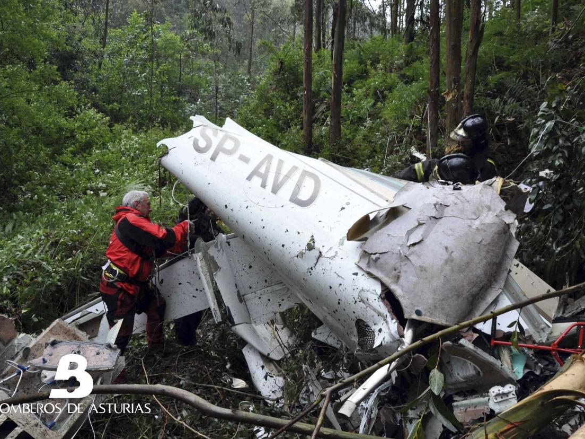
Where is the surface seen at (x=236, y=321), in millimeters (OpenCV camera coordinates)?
(-423, 765, 3708)

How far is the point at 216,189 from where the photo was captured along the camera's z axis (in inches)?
154

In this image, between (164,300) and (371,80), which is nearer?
(164,300)

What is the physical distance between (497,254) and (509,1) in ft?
37.8

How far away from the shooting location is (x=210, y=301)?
3728 mm

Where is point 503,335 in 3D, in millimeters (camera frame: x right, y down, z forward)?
(1057, 581, 2465)

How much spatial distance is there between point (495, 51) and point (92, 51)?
44.6ft

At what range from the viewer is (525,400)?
68.7 inches

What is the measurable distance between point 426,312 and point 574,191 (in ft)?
6.47

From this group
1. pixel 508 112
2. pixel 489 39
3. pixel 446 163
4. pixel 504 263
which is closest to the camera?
pixel 504 263

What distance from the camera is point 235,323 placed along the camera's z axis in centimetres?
370

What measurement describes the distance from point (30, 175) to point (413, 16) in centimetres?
817

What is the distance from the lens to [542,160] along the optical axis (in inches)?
150

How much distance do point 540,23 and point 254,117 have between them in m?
5.98

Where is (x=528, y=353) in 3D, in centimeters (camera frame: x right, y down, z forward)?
(118, 67, 245)

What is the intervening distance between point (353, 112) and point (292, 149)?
6.19ft

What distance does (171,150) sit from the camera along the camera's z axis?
14.4ft

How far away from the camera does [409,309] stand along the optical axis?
244cm

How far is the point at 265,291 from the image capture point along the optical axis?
3.84 m

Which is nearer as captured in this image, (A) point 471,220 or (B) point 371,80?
(A) point 471,220

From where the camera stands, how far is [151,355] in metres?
4.04

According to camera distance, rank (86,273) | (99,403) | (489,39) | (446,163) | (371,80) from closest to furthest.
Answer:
(99,403) < (446,163) < (86,273) < (489,39) < (371,80)
